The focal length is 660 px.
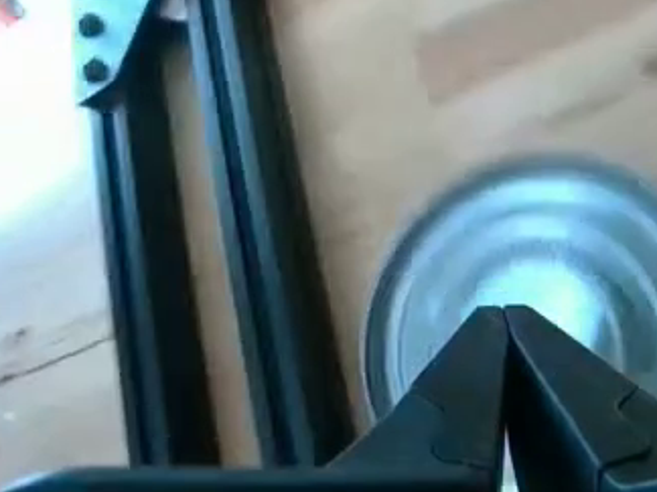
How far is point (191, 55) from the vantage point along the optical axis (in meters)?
0.256

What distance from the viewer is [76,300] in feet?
0.903

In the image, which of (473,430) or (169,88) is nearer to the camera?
(473,430)

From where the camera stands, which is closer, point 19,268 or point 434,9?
point 434,9

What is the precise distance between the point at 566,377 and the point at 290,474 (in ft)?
0.158

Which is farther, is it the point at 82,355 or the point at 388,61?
the point at 82,355

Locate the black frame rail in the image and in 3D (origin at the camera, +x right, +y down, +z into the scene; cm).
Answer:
[232,158], at (-3.1, -2.9, 22.9)

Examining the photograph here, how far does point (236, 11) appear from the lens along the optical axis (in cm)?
23.7

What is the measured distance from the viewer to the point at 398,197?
203 mm

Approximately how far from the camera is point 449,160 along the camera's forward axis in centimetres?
19.3

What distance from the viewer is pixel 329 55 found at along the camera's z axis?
227 millimetres

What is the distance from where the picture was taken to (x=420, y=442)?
6.2 cm

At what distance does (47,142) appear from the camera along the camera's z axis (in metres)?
0.310

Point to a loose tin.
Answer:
[560,312]

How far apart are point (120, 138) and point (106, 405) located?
97mm

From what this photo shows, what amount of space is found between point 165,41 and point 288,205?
9.5cm

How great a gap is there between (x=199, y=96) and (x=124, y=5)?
0.056m

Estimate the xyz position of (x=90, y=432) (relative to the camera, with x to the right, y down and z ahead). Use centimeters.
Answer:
(-8.3, 6.7, 25.6)

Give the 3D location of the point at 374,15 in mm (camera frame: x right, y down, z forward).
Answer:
(16, -77, 217)
